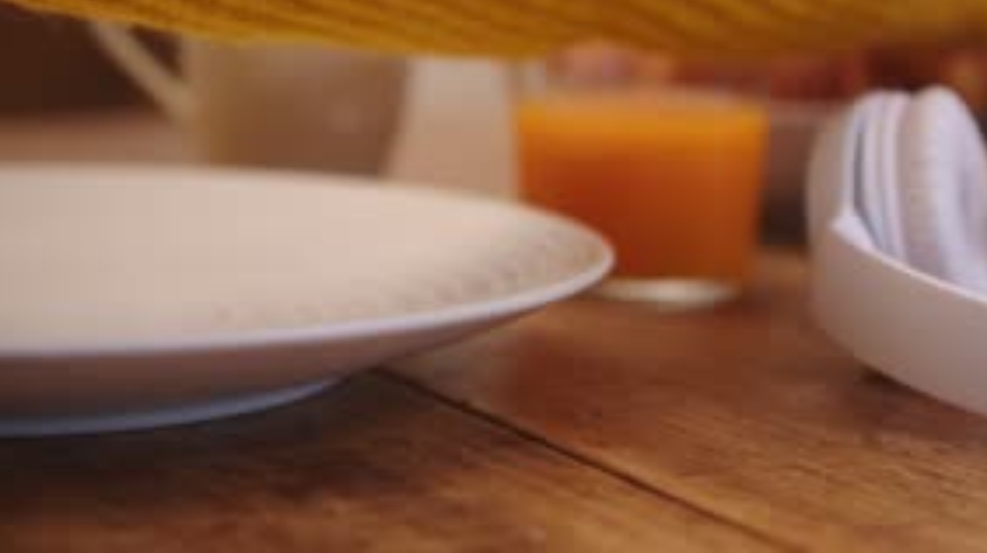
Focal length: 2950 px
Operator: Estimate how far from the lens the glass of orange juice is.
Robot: about 95.9 centimetres
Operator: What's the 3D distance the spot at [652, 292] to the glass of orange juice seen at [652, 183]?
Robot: about 3.7 centimetres
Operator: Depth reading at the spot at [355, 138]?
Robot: about 110.4 centimetres
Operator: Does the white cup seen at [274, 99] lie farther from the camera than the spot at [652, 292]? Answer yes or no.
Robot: yes
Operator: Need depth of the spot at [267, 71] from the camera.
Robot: about 108.5 centimetres
